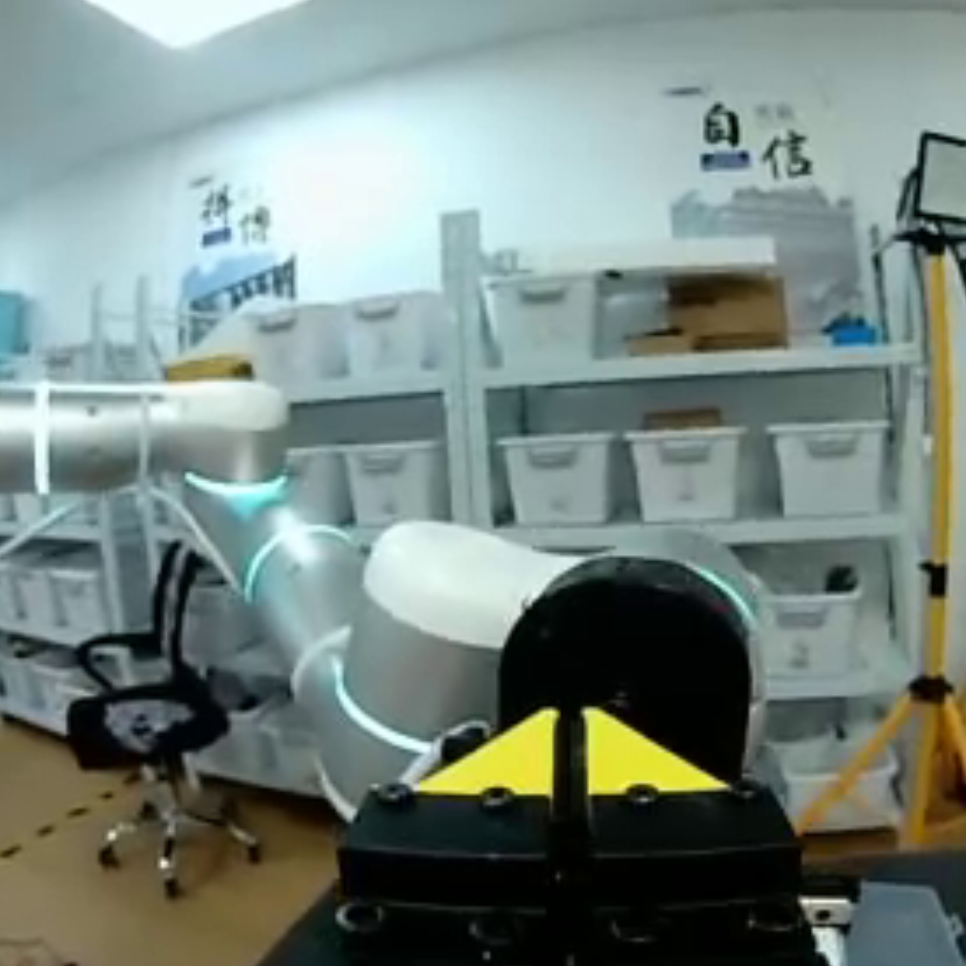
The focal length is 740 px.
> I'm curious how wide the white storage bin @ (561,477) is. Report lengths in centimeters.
Around 25.8 cm
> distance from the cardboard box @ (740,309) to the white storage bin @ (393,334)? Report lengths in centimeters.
Around 95.4 cm
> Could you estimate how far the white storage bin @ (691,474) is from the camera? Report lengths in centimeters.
Around 179.7 cm
